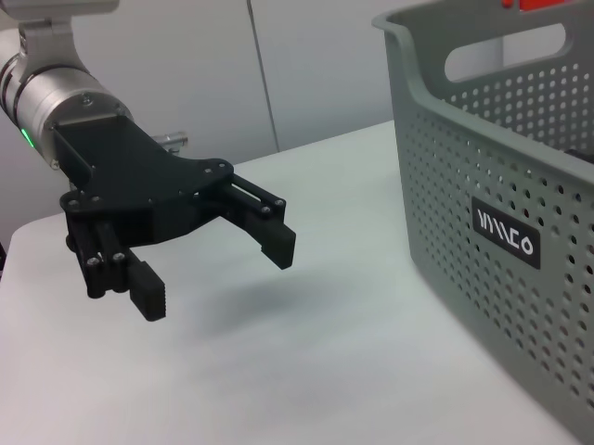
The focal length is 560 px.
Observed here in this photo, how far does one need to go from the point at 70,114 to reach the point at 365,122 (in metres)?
0.517

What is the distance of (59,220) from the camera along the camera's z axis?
2.178 feet

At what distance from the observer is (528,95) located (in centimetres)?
47.3

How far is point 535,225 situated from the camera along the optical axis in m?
0.268

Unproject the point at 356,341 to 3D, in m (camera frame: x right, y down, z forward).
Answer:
(0.038, 0.081, 0.393)

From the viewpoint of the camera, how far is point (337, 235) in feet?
1.720

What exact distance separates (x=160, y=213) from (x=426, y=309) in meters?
0.212

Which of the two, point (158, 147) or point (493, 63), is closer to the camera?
point (158, 147)

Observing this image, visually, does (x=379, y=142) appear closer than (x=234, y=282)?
No

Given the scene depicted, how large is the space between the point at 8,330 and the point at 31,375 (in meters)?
0.076

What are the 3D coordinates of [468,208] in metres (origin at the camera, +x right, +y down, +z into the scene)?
(0.097, -0.011, 0.330)

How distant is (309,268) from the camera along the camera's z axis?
48.4 cm

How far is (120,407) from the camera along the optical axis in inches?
14.83

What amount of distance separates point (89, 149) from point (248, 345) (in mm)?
176

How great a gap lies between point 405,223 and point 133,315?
253 mm

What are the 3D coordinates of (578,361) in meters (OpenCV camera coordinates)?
(0.131, 0.064, 0.270)

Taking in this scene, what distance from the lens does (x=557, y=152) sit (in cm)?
24.1

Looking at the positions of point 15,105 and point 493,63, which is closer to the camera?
point 15,105

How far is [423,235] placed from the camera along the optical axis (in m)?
0.409

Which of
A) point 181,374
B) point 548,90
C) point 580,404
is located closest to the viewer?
point 580,404

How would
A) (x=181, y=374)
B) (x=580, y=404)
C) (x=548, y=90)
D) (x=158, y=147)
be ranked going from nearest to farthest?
(x=580, y=404), (x=158, y=147), (x=181, y=374), (x=548, y=90)

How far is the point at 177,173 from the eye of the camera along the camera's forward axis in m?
0.317

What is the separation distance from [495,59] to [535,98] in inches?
14.49
